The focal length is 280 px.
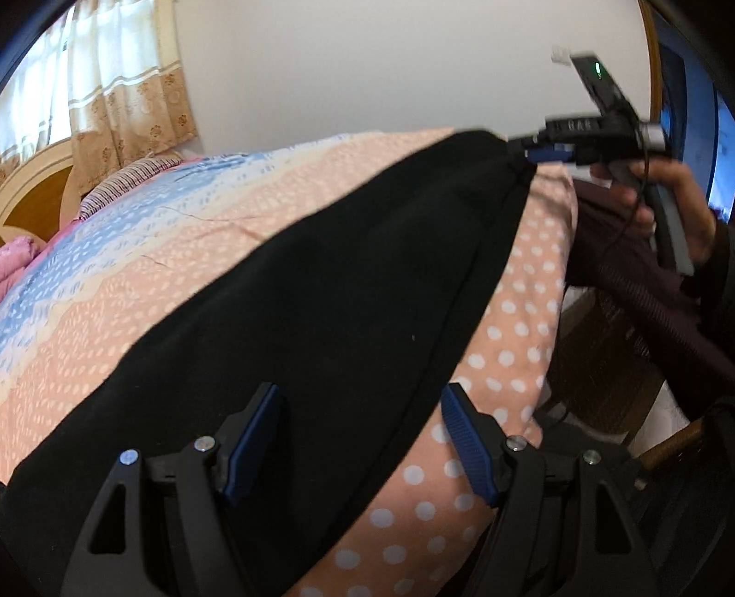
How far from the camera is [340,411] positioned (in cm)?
11.9

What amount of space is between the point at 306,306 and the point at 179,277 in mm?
153

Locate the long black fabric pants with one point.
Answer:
[322,294]

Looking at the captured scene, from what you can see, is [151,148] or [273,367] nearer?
[273,367]

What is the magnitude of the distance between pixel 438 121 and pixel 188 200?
3.419 feet

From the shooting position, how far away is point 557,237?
0.693ft

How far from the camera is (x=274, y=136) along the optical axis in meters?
1.585

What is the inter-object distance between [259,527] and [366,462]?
0.054 metres

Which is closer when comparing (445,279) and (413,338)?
(413,338)

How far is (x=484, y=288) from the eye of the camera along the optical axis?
7.05 inches

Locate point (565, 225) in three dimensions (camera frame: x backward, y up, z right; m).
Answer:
(-0.226, 0.075, 0.198)

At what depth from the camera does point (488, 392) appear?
133 millimetres

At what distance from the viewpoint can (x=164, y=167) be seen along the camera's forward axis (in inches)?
42.32

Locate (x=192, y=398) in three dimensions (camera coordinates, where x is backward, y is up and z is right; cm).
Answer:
(-11.1, -4.7, -8.4)

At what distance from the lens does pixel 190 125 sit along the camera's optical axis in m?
1.311

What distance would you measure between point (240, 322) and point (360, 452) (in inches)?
3.58

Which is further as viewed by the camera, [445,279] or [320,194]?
[320,194]

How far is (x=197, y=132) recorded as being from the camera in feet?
4.546
